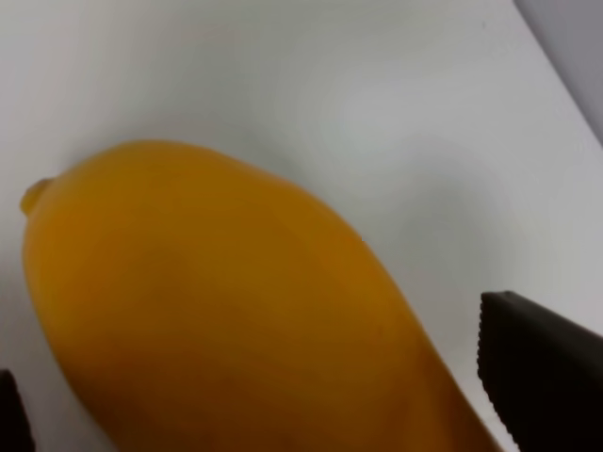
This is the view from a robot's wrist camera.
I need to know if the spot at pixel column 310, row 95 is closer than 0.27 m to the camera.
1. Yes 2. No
1.
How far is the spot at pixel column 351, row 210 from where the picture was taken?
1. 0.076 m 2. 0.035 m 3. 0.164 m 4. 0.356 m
3.
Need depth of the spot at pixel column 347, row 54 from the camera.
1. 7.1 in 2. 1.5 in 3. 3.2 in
1.
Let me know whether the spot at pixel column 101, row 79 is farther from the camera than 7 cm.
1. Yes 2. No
1.
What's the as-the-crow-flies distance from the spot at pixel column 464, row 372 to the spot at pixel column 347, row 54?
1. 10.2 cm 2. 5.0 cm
1.
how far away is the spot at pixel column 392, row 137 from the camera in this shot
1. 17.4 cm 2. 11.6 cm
1.
